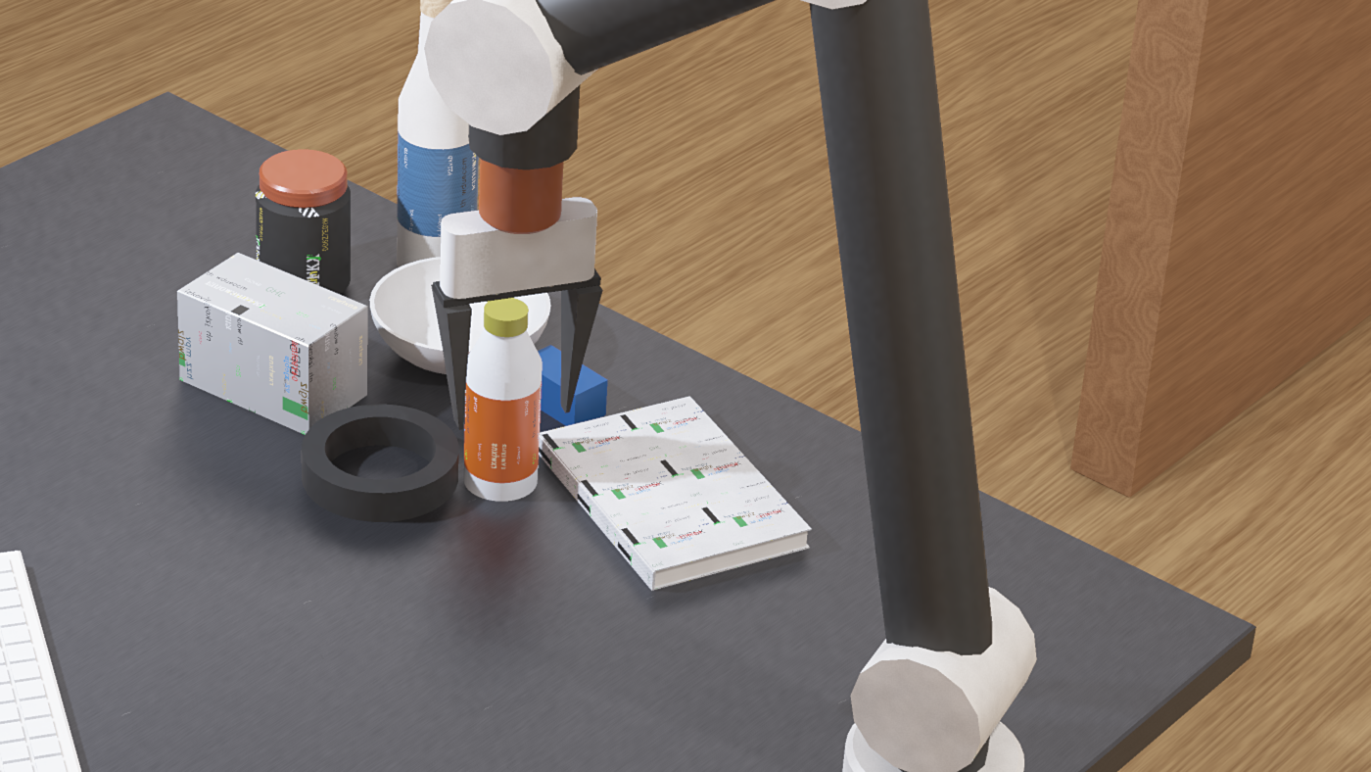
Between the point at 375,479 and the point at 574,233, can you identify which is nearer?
the point at 574,233

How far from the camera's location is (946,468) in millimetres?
1926

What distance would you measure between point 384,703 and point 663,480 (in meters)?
0.293

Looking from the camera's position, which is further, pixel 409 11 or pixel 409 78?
pixel 409 11

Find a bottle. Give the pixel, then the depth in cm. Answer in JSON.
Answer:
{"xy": [502, 406], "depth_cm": 226.5}

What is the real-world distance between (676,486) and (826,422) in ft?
0.510

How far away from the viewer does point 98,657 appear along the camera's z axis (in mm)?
2140

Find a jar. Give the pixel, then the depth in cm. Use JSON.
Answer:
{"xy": [305, 217], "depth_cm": 245.4}

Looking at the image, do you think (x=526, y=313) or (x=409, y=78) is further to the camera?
(x=409, y=78)

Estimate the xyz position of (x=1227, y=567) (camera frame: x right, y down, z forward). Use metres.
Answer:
(0.562, 0.188, 3.501)

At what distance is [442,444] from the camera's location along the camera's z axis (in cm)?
231.9

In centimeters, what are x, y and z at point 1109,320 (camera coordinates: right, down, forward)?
(44.0, -6.8, 351.2)

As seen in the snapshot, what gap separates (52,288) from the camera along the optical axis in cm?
250.2

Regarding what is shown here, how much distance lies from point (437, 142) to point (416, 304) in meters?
0.120

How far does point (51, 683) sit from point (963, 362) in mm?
612

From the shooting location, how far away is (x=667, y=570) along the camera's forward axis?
2.232m

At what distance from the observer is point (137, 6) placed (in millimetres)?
4411

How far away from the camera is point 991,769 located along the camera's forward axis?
2043 mm

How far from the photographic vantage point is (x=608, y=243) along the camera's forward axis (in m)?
3.976
